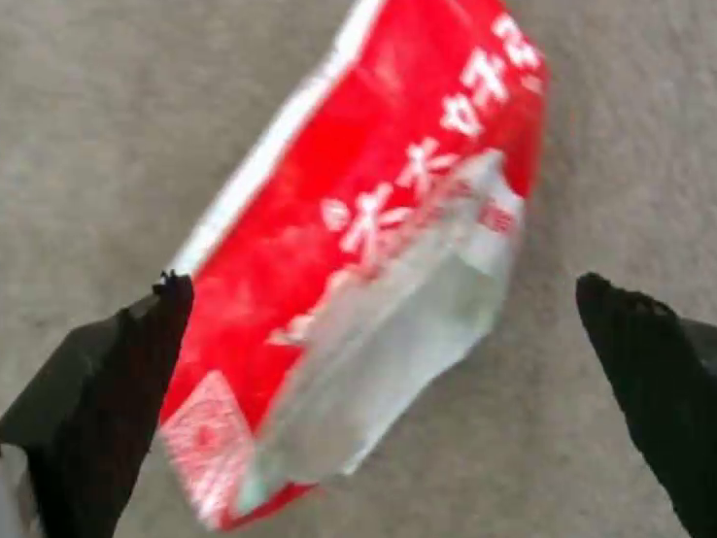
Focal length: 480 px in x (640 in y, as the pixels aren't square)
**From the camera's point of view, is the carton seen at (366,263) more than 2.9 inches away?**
Yes.

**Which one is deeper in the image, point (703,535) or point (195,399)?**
Point (195,399).

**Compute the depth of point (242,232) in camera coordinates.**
~6.0 inches.

